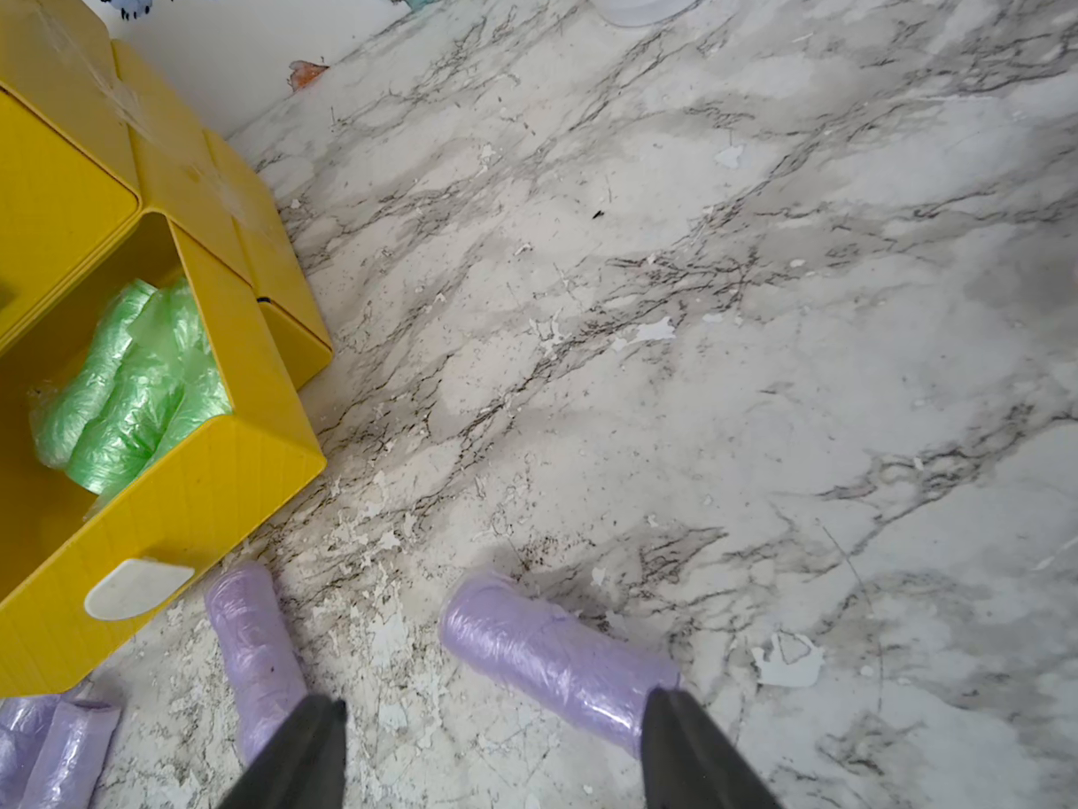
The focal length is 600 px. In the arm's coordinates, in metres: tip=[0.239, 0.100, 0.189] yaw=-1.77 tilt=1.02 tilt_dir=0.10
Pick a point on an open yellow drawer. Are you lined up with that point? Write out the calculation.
Open yellow drawer: pixel (213, 471)
Going straight down, the gripper lands at: (673, 733)
Gap right in the picture ≈ -0.152 m
Gap up in the picture ≈ 0.087 m
Picture right, in the arm's axes = (cos(yaw), sin(yaw)) = (cos(-1.77), sin(-1.77)) = (-0.198, -0.980)
Picture up, in the arm's axes = (-sin(yaw), cos(yaw)) = (0.980, -0.198)
Move = gap right × picture right + gap up × picture up = -0.152 × (-0.198, -0.980) + 0.087 × (0.980, -0.198) = (0.115, 0.132) m
Goal = tip + move = (0.239, 0.100) + (0.115, 0.132) = (0.354, 0.232) m
Length of the move = √(0.115² + 0.132²) = 0.175 m
Lined up (within 0.02 m)? 0.175 ≥ 0.02, so no
